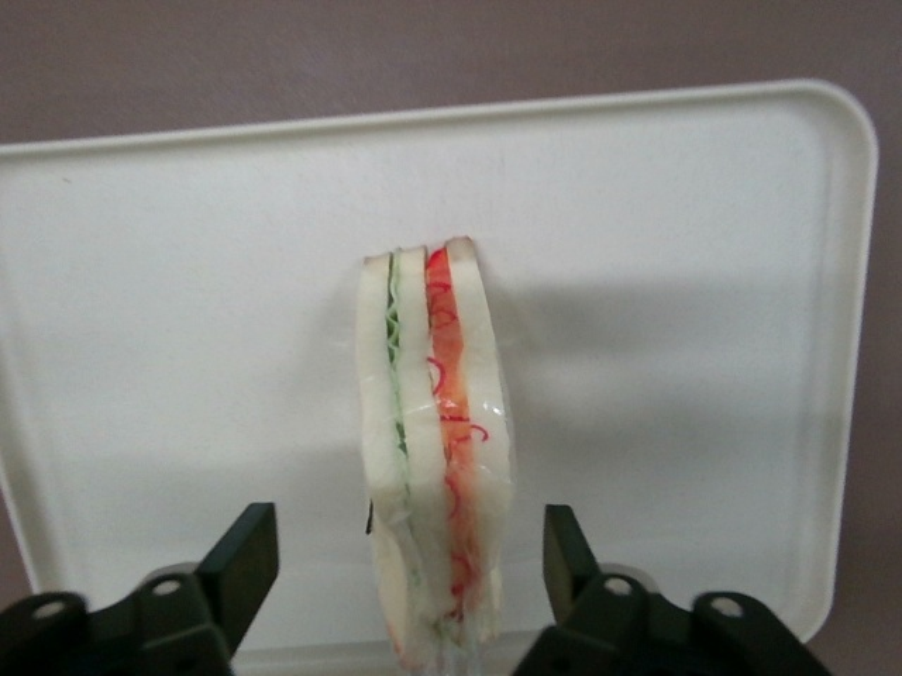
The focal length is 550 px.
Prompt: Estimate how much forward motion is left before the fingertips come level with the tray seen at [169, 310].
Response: 82 mm.

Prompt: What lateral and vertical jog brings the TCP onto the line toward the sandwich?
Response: 6 mm right / 8 mm up.

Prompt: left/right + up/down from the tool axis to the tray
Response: 110 mm left / 55 mm up.

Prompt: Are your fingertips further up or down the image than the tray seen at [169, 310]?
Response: Down.

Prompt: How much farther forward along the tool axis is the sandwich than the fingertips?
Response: 12 mm.

